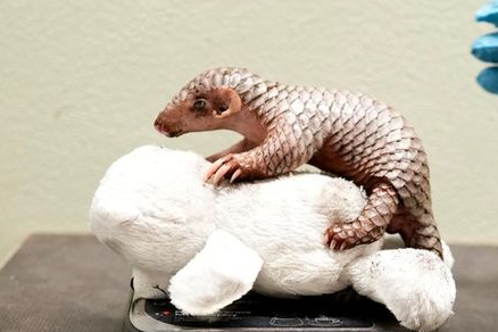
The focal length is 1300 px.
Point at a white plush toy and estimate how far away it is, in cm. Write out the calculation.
Pixel: (255, 239)
Edges: (94, 201), (453, 287)
Span in the image = sqrt((453 - 94)**2 + (287 - 201)**2) = 369 px
Real span ~ 17.0 cm
Distance = focal length * real span / span in the image = 1300 * 17.0 / 369 = 59.9 cm
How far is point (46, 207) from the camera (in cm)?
90.8
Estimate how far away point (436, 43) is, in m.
0.902
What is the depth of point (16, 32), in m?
0.860
